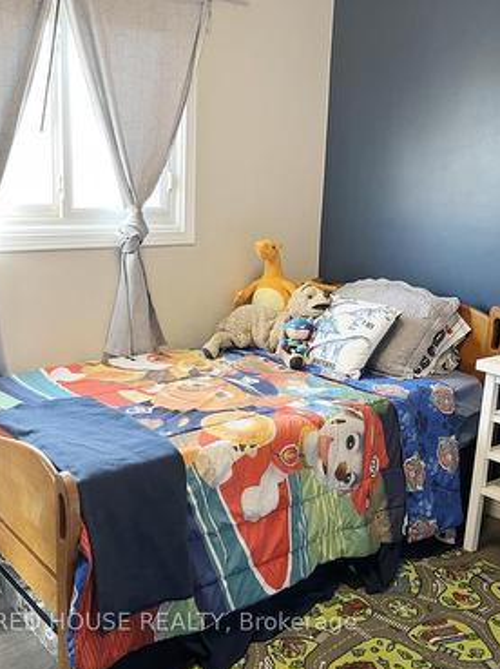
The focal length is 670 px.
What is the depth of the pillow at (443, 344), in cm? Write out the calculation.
Edges: (457, 312), (420, 376)
Real span ≈ 32.1 cm
Span in the image = sqrt((457 - 420)^2 + (376 - 312)^2) = 74 px
Distance from the camera = focal length * real span / span in the image = 670 * 32.1 / 74 = 290.6 cm
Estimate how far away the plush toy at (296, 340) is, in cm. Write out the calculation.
Edges: (303, 316), (291, 369)
Real span ≈ 24.0 cm
Span in the image = sqrt((303 - 291)^2 + (369 - 316)^2) = 54 px
Distance from the camera = focal length * real span / span in the image = 670 * 24.0 / 54 = 297.8 cm
